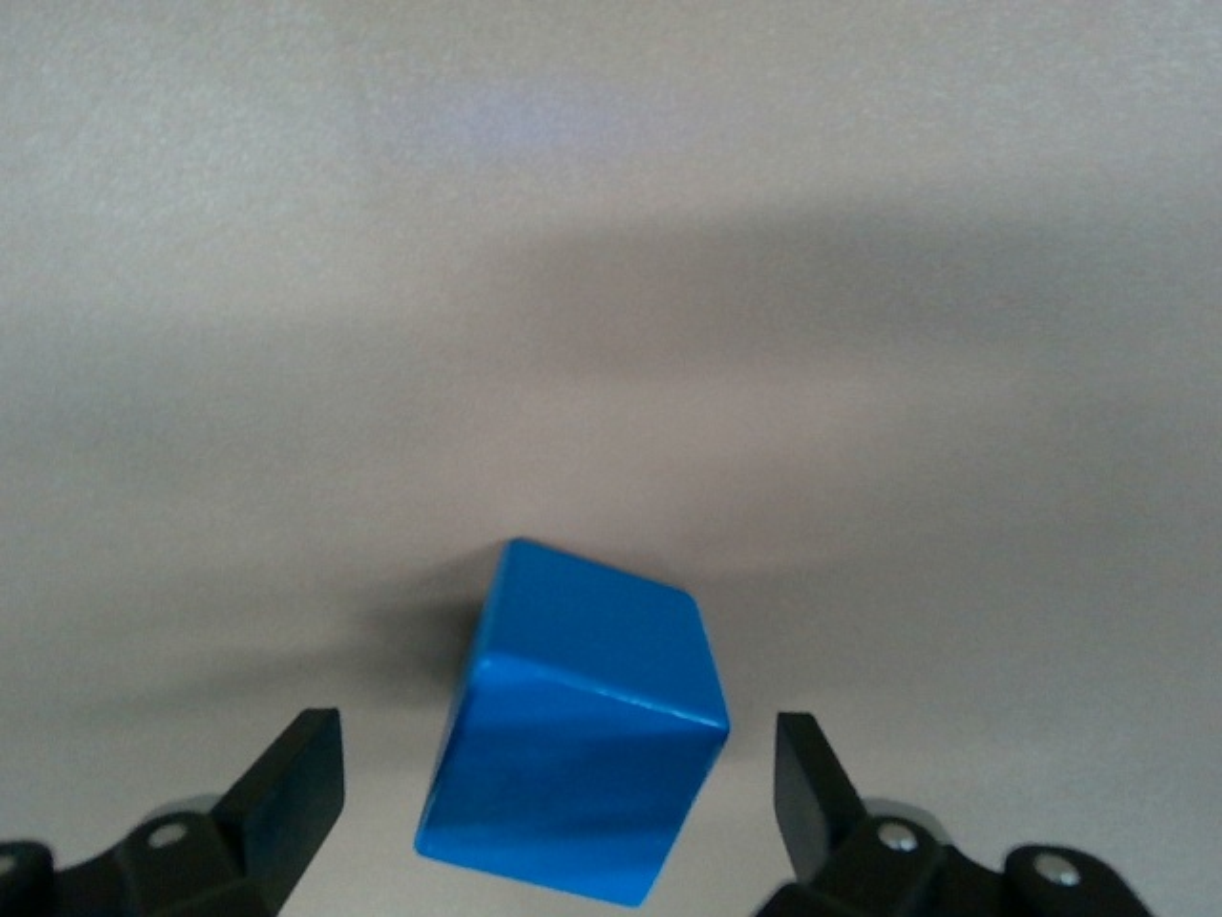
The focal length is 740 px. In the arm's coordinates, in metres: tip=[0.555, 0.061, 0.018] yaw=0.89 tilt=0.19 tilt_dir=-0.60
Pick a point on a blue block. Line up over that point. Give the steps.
Blue block: at (587, 721)
Going straight down, the gripper lands at: (567, 730)
Error right in the picture ≈ 0.006 m
Error up in the picture ≈ 0.021 m
Picture right, in the arm's axes = (cos(yaw), sin(yaw)) = (cos(0.89), sin(0.89)) = (0.629, 0.777)
Picture up, in the arm's axes = (-sin(yaw), cos(yaw)) = (-0.777, 0.629)
Move = error right * picture right + error up * picture up = 0.006 * (0.629, 0.777) + 0.021 * (-0.777, 0.629) = (-0.013, 0.018) m
Goal = tip + move = (0.555, 0.061) + (-0.013, 0.018) = (0.542, 0.079) m
Distance to move = sqrt((-0.013)^2 + 0.018^2) = 0.022 m
Lined up before the move (within 0.02 m)? 0.022 >= 0.02, so no
